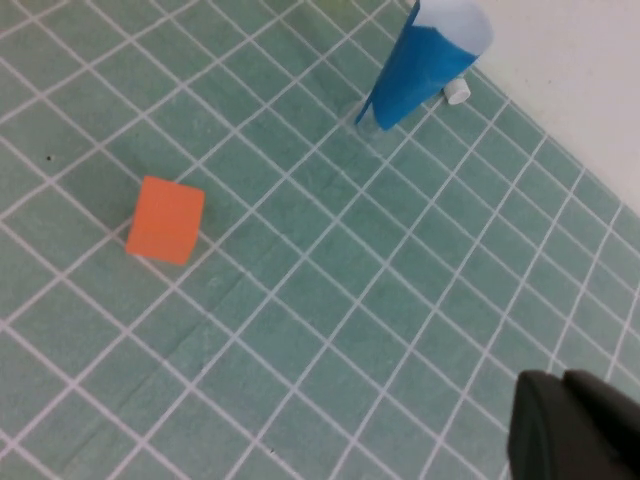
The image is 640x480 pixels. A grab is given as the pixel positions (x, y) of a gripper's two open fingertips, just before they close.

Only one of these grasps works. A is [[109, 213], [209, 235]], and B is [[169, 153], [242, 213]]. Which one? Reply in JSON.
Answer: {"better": "A", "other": "misses"}

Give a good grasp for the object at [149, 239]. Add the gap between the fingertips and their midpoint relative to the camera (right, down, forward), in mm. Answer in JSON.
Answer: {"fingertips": [[111, 217], [206, 238]], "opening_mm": 58, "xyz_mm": [-94, -12, 373]}

